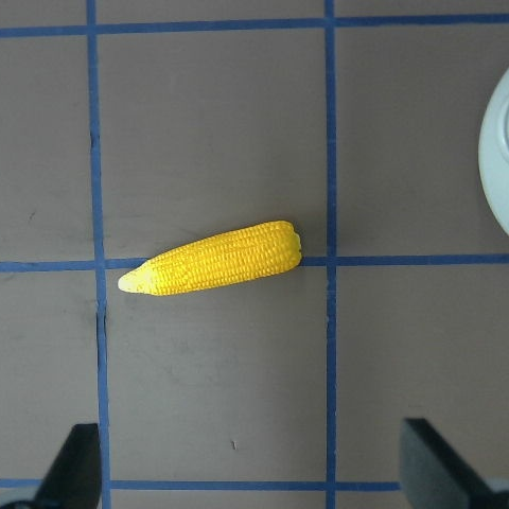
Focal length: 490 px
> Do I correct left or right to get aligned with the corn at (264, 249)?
Should be right.
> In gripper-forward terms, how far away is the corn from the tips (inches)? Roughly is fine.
Estimated 12 inches.
